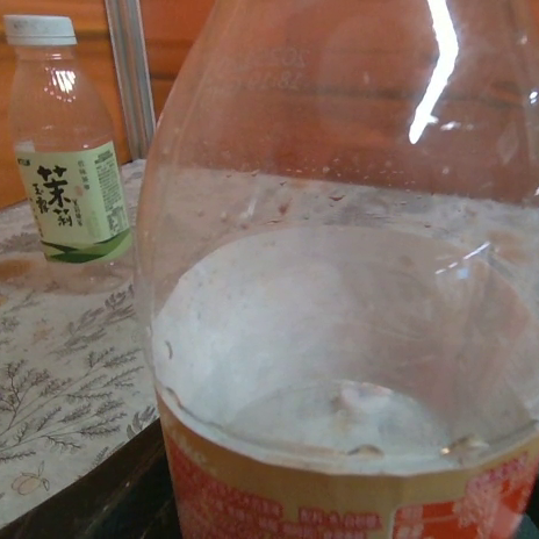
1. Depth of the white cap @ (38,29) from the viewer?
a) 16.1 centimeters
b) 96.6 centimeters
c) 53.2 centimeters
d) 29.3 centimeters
d)
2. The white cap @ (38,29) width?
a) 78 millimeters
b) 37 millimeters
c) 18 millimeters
c)
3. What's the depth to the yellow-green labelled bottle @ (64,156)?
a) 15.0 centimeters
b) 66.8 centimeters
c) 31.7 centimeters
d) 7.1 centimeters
c)
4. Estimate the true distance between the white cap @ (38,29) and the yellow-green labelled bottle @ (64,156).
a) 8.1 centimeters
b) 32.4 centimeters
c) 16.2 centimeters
a)
